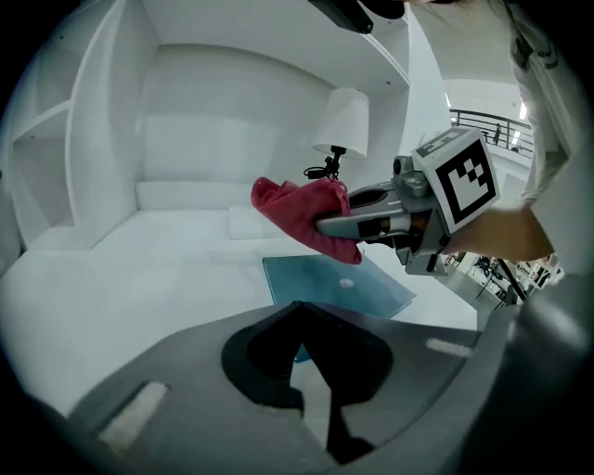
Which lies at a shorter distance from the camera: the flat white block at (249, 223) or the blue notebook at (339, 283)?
The blue notebook.

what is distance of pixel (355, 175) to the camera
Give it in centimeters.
45.6 centimeters.

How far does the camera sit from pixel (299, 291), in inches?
6.3 inches.

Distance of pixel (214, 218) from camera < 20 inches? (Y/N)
Y.

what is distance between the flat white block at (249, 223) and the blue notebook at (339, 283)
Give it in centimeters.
22.9 centimeters.

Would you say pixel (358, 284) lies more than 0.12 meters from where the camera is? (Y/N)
Y.

